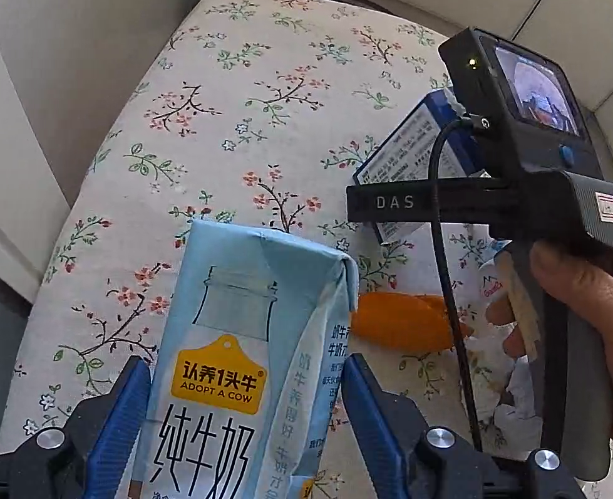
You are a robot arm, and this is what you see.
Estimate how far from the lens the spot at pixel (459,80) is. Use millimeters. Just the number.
162

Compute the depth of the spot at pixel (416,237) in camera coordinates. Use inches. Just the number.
10.7

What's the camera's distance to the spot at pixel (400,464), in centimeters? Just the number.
6.7

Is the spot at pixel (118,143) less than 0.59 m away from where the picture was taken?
Yep

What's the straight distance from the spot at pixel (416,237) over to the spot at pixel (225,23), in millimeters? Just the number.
265

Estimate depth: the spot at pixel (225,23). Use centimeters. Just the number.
32.4

